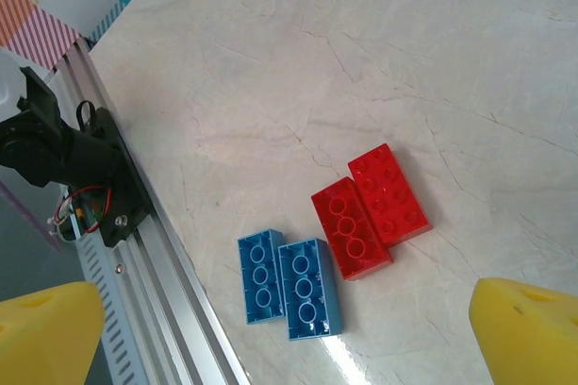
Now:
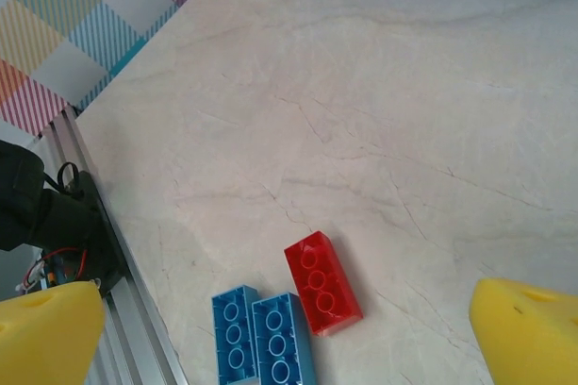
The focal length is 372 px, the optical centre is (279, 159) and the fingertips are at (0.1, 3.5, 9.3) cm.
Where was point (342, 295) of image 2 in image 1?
[373, 242]
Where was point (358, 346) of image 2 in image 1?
[385, 291]
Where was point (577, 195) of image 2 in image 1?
out of view
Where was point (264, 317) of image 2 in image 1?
[291, 261]
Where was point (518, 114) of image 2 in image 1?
out of view
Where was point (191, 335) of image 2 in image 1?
[218, 272]
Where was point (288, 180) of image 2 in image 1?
[314, 122]
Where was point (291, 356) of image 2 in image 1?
[318, 299]
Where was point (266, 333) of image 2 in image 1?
[292, 276]
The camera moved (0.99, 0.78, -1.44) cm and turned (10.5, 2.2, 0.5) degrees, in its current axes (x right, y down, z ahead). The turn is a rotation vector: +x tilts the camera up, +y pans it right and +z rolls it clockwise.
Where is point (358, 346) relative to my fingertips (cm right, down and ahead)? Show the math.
Match in image 1: (385, 291)
Lens distortion: small
Corrected for the turn = (385, 291) rotated by (-10.5, -2.2, -0.5) degrees = (380, 371)
Disparity in y = 371 - 346 = 25 px
Pixels from centre = 371 - 159 = 212 px
Depth = (focal length × move down - pixels from centre × move ahead) / disparity = (372 × 0.78 - 212 × (-1.44)) / 25 = (290.16 - (-305.28)) / 25 = 595.44 / 25 = 23.8 cm
Right of the camera = (x - centre x) × depth / focal length = (358 - 279) × 23.8 / 372 = 5.1 cm
Down from the camera = (y - centre y) × depth / focal length = (346 - 159) × 23.8 / 372 = 12.0 cm
Offset = (right, down, depth) - fingertips = (5.1, 12.0, 23.8) - (0.1, 3.5, 9.3) = (5.0, 8.5, 14.5) cm
Between the fingers? no
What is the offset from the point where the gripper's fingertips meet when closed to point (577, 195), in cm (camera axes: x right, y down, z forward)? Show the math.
Match in image 1: out of view, so can't triangulate
Depth by eye ≈ 22.2 cm
Right of the camera ≈ 18.0 cm
Down from the camera ≈ 2.2 cm
Offset = (right, down, depth) - fingertips = (18.0, 2.2, 22.2) - (0.1, 3.5, 9.3) = (17.9, -1.3, 12.9) cm
Between the fingers? no
